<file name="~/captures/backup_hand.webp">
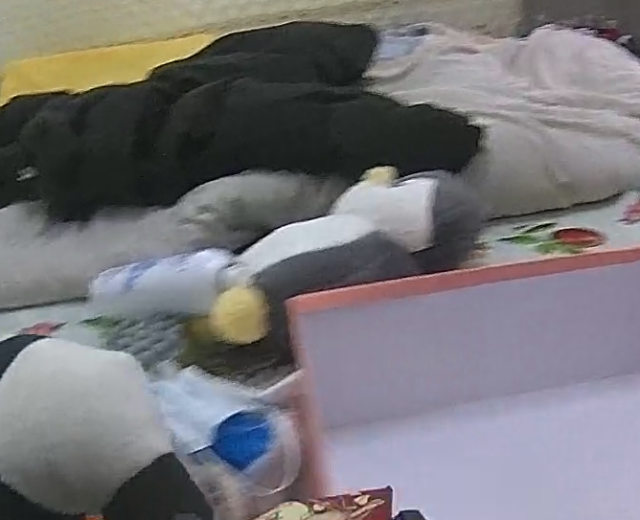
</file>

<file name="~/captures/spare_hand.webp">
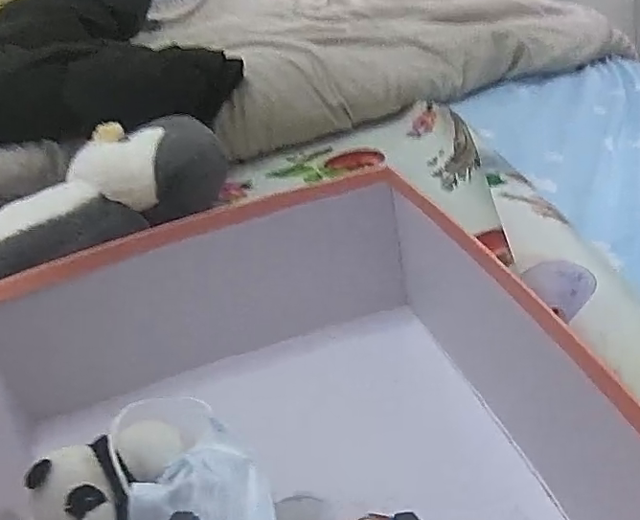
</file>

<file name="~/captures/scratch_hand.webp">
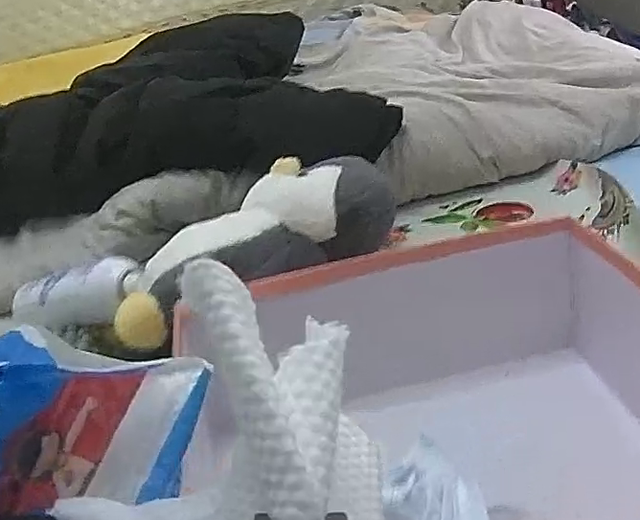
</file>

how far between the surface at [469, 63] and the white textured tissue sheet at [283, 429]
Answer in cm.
124.3 centimetres.
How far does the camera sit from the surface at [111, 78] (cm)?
103.2 centimetres.
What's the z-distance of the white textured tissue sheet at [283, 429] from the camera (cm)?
13.0 centimetres.
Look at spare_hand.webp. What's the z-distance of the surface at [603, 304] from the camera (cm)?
35.9 centimetres.
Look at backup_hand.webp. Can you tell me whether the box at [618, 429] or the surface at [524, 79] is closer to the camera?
The box at [618, 429].
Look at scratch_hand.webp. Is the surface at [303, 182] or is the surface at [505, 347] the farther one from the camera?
The surface at [303, 182].
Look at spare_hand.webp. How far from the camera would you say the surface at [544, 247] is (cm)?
41.9 centimetres.
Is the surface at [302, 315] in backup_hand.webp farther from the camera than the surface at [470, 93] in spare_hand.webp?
No.
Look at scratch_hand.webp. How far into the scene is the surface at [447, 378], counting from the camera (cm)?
55.3 centimetres.
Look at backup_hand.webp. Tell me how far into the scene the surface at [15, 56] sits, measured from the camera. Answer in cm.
192.3 centimetres.
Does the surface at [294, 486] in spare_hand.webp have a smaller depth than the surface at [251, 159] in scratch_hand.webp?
Yes.
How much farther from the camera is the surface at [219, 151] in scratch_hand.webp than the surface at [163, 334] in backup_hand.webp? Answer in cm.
17.8 centimetres.
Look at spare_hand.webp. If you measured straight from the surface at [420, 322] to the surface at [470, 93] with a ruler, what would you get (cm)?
50.0 centimetres.
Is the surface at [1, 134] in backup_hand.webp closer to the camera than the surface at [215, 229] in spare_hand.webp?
No.
